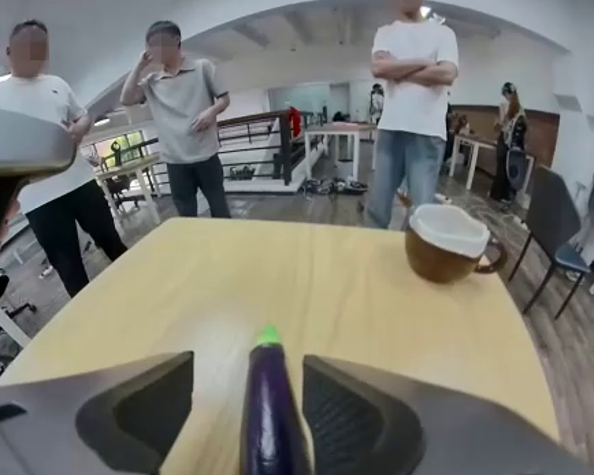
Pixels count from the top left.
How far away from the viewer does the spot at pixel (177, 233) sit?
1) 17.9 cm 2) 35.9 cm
2
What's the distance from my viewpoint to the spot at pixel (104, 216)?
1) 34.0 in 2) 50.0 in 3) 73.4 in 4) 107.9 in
1
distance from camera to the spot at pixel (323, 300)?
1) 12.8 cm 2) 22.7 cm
2
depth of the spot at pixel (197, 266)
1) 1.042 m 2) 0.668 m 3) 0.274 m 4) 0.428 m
3
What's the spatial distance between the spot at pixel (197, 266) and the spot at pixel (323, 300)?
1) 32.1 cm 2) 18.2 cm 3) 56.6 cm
2
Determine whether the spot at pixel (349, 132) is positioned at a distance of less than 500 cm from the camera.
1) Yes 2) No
1
